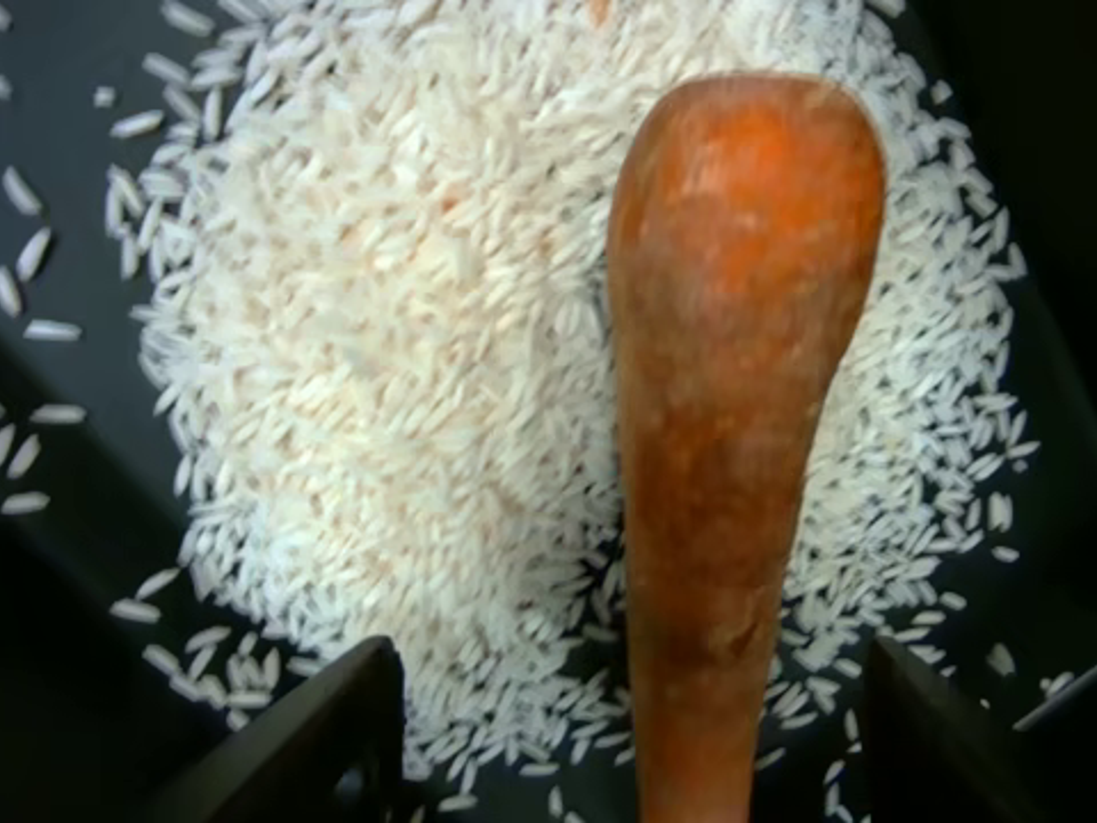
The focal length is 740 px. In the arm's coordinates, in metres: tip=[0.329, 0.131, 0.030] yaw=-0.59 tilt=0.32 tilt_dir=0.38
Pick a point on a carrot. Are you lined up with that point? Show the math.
Carrot: pixel (750, 193)
Going straight down, the gripper lands at: (590, 559)
Gap right in the image: about 0.015 m
Gap up in the image: about 0.060 m
Image right, in the arm's axes = (cos(yaw), sin(yaw)) = (cos(-0.59), sin(-0.59)) = (0.831, -0.556)
Image up, in the arm's axes = (-sin(yaw), cos(yaw)) = (0.556, 0.831)
Move = gap right * image right + gap up * image up = 0.015 * (0.831, -0.556) + 0.060 * (0.556, 0.831) = (0.046, 0.042) m
Goal = tip + move = (0.329, 0.131) + (0.046, 0.042) = (0.375, 0.173) m
Distance to move = sqrt(0.046^2 + 0.042^2) = 0.062 m
Lined up (within 0.02 m)? 0.062 >= 0.02, so no
